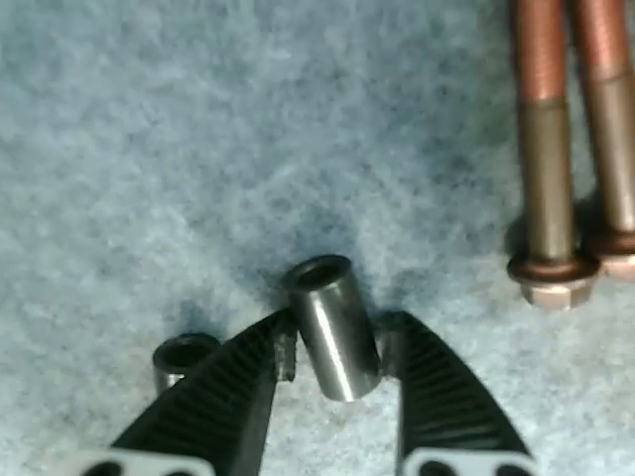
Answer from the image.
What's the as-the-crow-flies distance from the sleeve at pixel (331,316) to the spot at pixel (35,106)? 8.3 cm.
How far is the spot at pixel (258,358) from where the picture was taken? 10.1 cm.
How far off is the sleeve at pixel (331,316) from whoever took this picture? 10.2 cm.
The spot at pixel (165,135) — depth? 10.4 cm.
